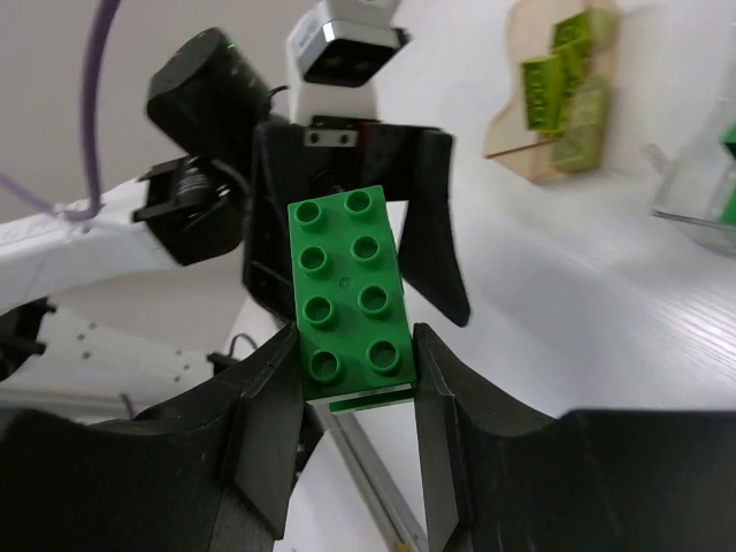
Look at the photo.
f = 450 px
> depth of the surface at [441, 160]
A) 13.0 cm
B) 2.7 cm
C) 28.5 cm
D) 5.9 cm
C) 28.5 cm
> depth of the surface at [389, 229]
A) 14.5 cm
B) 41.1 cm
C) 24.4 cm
A) 14.5 cm
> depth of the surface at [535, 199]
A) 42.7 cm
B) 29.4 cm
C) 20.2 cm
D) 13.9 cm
A) 42.7 cm
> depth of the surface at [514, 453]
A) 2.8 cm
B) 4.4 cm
B) 4.4 cm
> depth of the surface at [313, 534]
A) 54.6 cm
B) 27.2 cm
A) 54.6 cm
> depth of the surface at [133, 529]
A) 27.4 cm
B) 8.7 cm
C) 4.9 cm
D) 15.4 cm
C) 4.9 cm
